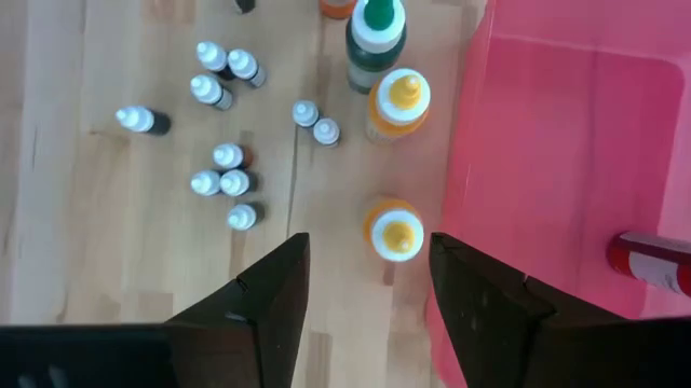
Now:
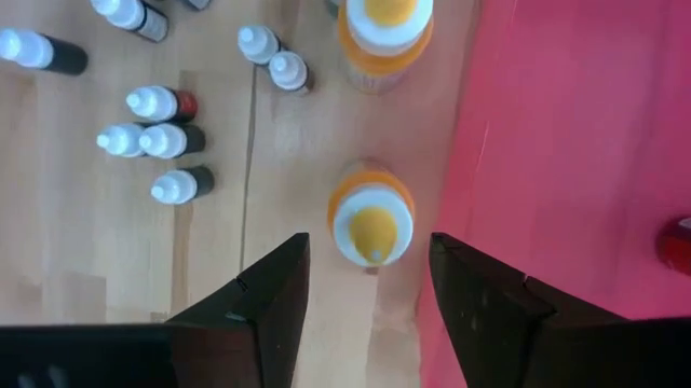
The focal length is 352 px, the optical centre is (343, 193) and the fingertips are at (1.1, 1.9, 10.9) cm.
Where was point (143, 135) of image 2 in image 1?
[223, 178]
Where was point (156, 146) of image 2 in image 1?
[232, 186]
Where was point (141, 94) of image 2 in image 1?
[225, 149]
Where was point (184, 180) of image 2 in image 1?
[248, 211]
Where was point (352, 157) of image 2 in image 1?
[372, 192]
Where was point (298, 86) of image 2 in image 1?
[333, 142]
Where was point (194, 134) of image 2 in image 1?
[252, 177]
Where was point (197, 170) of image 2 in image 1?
[254, 204]
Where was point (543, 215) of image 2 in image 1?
[518, 232]
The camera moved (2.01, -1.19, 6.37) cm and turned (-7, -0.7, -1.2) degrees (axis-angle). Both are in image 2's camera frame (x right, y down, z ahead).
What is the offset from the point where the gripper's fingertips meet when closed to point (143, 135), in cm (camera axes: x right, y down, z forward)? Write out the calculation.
Same point in image 1: (223, 178)
Lens distortion: small
With the camera's turn undone = (223, 178) rotated by (7, 0.7, 1.2) degrees = (227, 132)
Shift in x = 227 - 143 = 84 px
Pixels from centre = 227 - 343 = -116 px
Depth = (focal length × move right - pixels from centre × move ahead) / shift = (352 × 2.01 - (-116) × 6.37) / 84 = (707.52 - (-738.92)) / 84 = 1446.44 / 84 = 17.2 cm
Right of the camera = (x - centre x) × depth / focal length = (143 - 343) × 17.2 / 352 = -9.8 cm
Down from the camera = (y - centre y) × depth / focal length = (135 - 193) × 17.2 / 352 = -2.8 cm
Offset = (right, down, depth) - fingertips = (-9.8, -2.8, 17.2) - (1.1, 1.9, 10.9) = (-10.9, -4.7, 6.3) cm
Would closing now pinch that exact spot? no
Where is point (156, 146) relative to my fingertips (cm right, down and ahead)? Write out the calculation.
Same point in image 1: (232, 186)
Lens distortion: small
With the camera's turn undone = (232, 186) rotated by (7, 0.7, 1.2) degrees = (236, 140)
Shift in x = 236 - 156 = 80 px
Pixels from centre = 236 - 343 = -107 px
Depth = (focal length × move right - pixels from centre × move ahead) / shift = (352 × 2.01 - (-107) × 6.37) / 80 = (707.52 - (-681.59)) / 80 = 1389.11 / 80 = 17.4 cm
Right of the camera = (x - centre x) × depth / focal length = (156 - 343) × 17.4 / 352 = -9.2 cm
Down from the camera = (y - centre y) × depth / focal length = (146 - 193) × 17.4 / 352 = -2.3 cm
Offset = (right, down, depth) - fingertips = (-9.2, -2.3, 17.4) - (1.1, 1.9, 10.9) = (-10.3, -4.2, 6.5) cm
Would closing now pinch that exact spot? no
